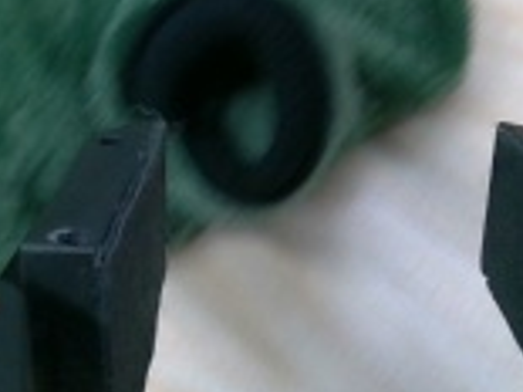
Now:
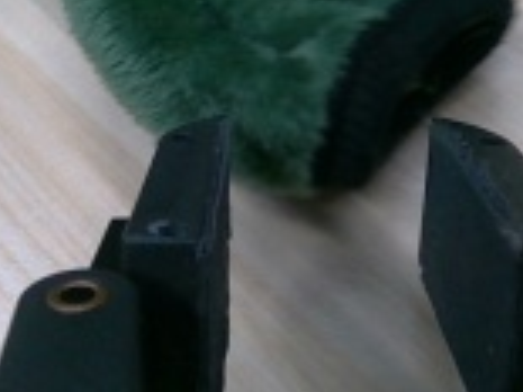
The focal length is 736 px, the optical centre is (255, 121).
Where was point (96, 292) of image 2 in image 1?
on the gripper
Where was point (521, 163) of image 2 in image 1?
on the gripper
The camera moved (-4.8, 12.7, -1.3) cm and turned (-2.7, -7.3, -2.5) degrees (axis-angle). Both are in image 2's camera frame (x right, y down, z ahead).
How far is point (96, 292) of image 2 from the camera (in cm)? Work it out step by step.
Same point in image 1: it moves with the camera, so can't triangulate
Depth by eye ≈ 6.8 cm
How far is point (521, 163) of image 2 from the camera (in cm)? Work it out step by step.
Same point in image 1: it moves with the camera, so can't triangulate
Depth by eye ≈ 8.3 cm
